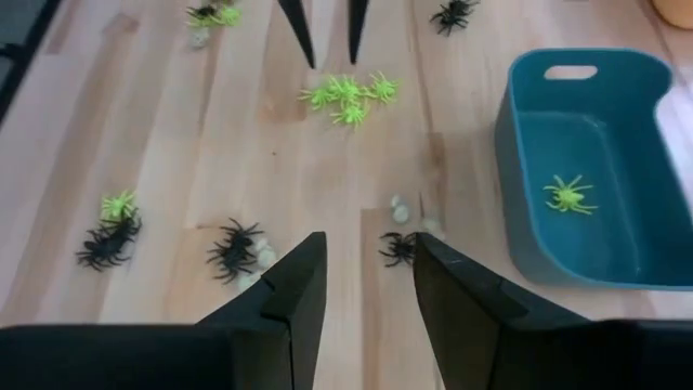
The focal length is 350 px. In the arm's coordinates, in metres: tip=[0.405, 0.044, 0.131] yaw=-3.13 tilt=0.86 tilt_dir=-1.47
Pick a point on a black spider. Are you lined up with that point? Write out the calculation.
Black spider: pixel (399, 248)
Where the gripper would land if lowered vertically: (381, 318)
Error right in the picture ≈ 0.015 m
Error up in the picture ≈ 0.046 m
Picture right, in the arm's axes = (cos(yaw), sin(yaw)) = (cos(-3.13), sin(-3.13)) = (-1.000, -0.012)
Picture up, in the arm's axes = (-sin(yaw), cos(yaw)) = (0.012, -1.000)
Move = error right * picture right + error up * picture up = 0.015 * (-1.000, -0.012) + 0.046 * (0.012, -1.000) = (-0.014, -0.046) m
Goal = tip + move = (0.405, 0.044) + (-0.014, -0.046) = (0.391, -0.002) m
Distance to move = sqrt((-0.014)^2 + (-0.046)^2) = 0.048 m
Lined up (within 0.02 m)? 0.048 >= 0.02, so no
